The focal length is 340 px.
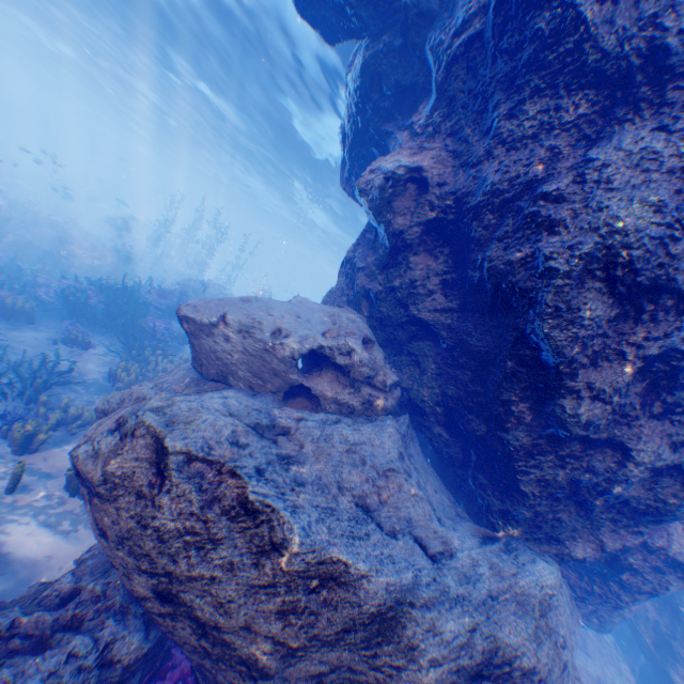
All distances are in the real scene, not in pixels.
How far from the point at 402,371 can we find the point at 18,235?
19.2 meters

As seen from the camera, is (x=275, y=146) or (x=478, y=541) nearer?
(x=478, y=541)

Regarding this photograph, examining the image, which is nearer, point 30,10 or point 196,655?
point 196,655

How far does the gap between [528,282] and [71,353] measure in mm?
11801

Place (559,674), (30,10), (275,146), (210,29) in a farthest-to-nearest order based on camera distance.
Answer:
1. (30,10)
2. (275,146)
3. (210,29)
4. (559,674)

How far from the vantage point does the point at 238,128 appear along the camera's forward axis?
2236 cm

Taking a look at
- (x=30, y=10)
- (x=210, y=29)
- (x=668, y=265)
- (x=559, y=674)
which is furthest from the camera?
(x=30, y=10)

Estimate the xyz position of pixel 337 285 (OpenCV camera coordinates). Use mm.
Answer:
(-117, -1369, 8344)

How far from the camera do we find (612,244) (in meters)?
3.37

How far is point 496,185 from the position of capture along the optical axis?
446 cm

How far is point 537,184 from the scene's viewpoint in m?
3.95

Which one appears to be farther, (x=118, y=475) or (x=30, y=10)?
(x=30, y=10)

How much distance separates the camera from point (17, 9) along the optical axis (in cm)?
2491

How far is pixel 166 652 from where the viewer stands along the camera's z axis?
4223 millimetres

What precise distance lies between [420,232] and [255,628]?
18.3 ft

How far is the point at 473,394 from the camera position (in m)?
5.25

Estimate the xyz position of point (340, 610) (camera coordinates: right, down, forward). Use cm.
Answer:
(-2, 276, 352)

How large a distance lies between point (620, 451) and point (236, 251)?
223 feet

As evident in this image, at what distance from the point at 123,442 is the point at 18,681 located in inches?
80.1

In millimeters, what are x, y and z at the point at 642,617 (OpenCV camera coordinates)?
(7952, 7274, 9039)

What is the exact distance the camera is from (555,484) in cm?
473

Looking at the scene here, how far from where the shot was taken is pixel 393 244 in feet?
19.6

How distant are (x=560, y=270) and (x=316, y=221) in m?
32.7
